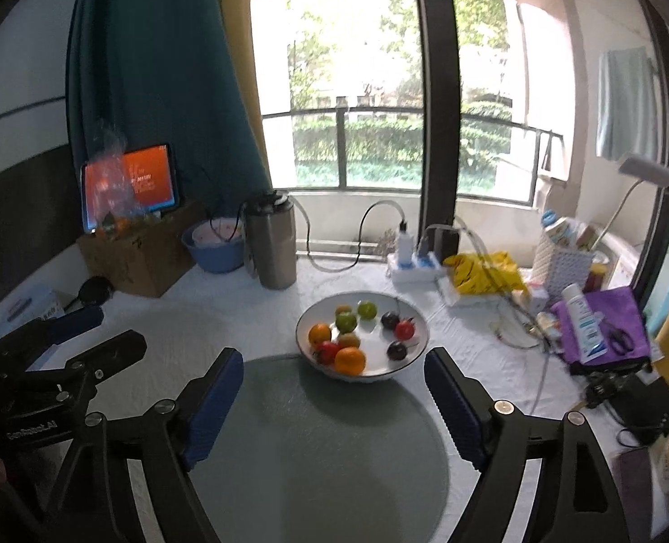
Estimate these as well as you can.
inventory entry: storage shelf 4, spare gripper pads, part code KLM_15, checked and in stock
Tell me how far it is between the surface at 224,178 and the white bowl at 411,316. That's roughly 507 mm.
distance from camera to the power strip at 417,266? Looks like 508 mm.
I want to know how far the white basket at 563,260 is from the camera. It's about 353 mm away.
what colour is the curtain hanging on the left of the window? dark teal
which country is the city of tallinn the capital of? tallinn is the capital of estonia.
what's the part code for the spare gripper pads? the part code is KLM_15.
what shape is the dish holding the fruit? round
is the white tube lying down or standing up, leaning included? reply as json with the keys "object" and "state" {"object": "white tube", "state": "standing up"}
